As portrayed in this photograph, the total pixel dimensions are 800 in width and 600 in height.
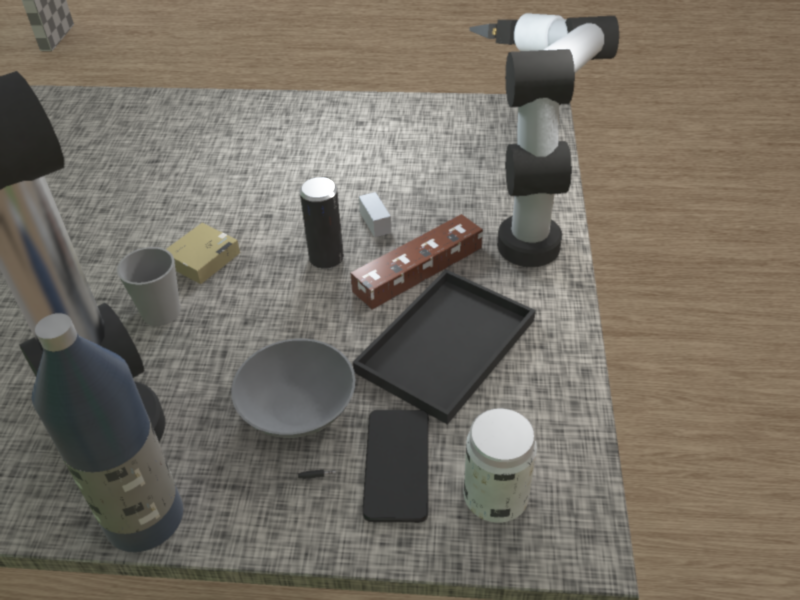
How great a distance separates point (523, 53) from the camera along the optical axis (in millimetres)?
1041

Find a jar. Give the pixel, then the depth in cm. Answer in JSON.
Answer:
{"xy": [499, 465], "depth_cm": 80.5}

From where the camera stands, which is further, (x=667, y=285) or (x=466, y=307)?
(x=667, y=285)

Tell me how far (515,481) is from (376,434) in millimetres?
204

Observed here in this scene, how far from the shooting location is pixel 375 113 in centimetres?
150.0

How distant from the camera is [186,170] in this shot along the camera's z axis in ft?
4.54

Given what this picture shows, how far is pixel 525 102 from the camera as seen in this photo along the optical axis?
3.452 ft

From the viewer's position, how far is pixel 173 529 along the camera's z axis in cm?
88.0

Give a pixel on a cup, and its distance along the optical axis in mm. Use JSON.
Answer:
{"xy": [156, 293], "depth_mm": 1063}

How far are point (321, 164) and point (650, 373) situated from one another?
1157 millimetres

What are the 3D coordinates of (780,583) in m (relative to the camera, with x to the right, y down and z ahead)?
(0.805, 0.600, 1.683)

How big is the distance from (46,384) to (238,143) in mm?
822

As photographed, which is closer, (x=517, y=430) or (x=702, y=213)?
(x=517, y=430)

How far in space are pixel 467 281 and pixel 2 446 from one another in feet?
2.09

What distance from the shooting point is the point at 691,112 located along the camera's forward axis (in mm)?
3013

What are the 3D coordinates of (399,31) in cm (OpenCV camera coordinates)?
(-0.2, -119.9, 355.3)

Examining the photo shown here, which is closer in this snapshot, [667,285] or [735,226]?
[667,285]

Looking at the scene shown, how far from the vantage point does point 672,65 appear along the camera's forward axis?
128.84 inches

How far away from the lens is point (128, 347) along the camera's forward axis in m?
0.87
